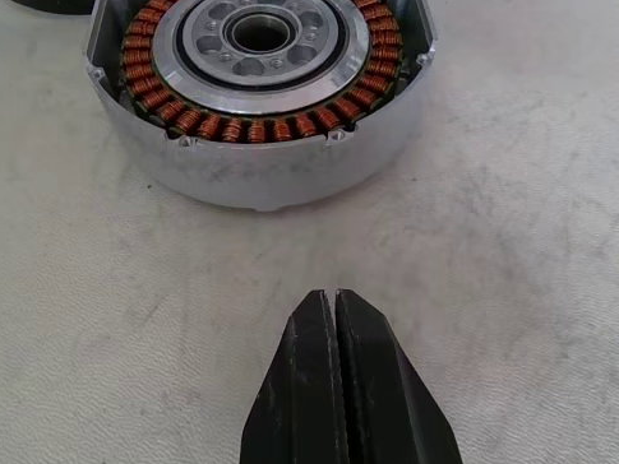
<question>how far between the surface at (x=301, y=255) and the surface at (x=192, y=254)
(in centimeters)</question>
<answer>I get 2.4 cm.</answer>
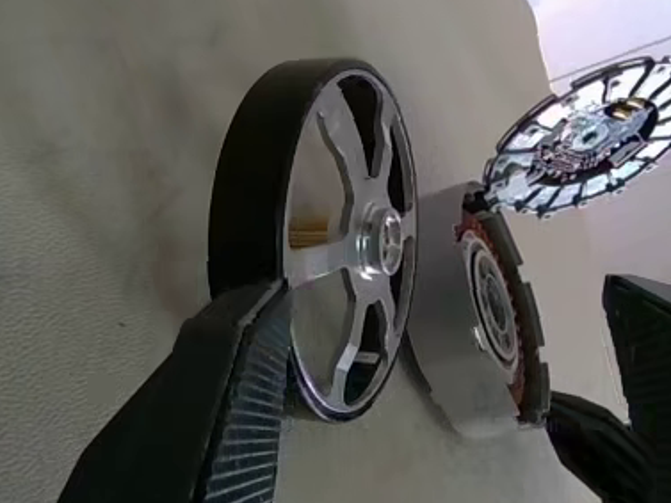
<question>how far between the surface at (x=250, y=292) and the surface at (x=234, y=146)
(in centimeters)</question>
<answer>I get 4.3 cm.</answer>
